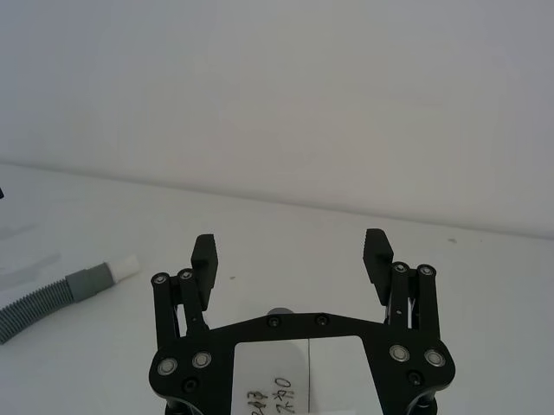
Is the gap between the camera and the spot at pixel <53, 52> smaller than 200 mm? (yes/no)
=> no
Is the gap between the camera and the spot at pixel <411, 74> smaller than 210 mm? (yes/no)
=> no
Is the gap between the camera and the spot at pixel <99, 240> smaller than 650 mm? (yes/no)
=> yes
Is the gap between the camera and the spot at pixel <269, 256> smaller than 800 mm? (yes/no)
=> yes
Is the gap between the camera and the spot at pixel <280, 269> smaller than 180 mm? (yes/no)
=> no
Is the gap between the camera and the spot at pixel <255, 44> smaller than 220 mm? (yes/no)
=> no
